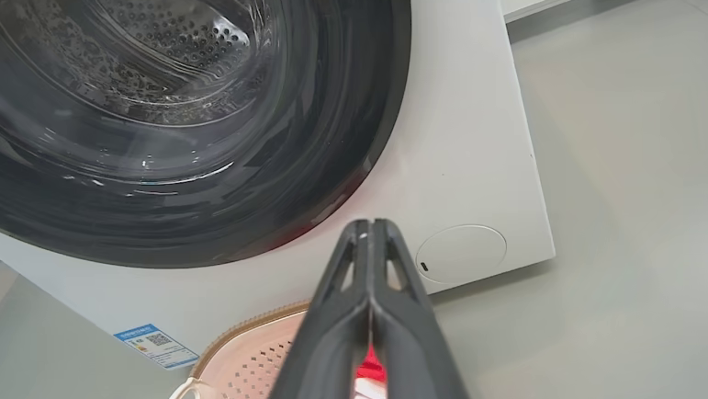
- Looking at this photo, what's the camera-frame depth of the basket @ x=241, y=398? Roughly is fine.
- Maybe 55 centimeters.
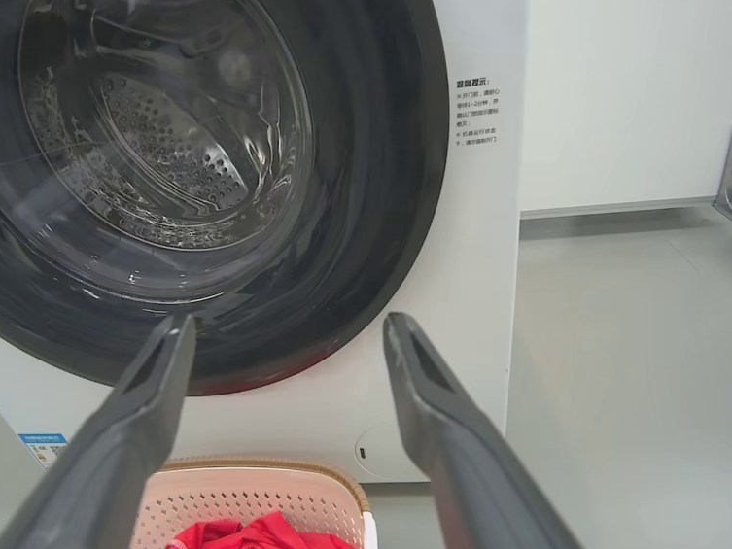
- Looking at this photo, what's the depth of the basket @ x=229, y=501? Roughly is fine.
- Maybe 49 centimeters.
